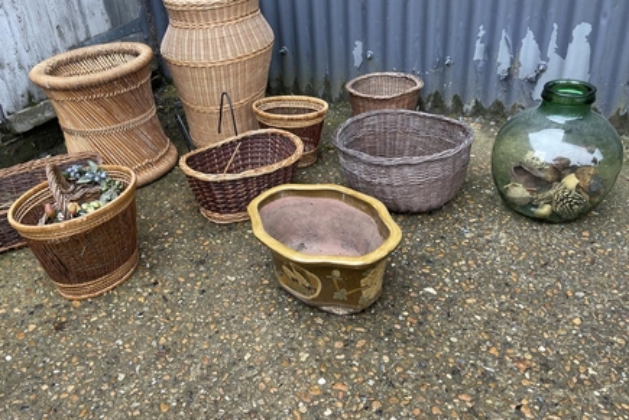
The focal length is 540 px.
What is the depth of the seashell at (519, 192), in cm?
271.7
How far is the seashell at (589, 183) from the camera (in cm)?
257.0
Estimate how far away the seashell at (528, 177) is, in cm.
267.0
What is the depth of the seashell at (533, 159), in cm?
260.4
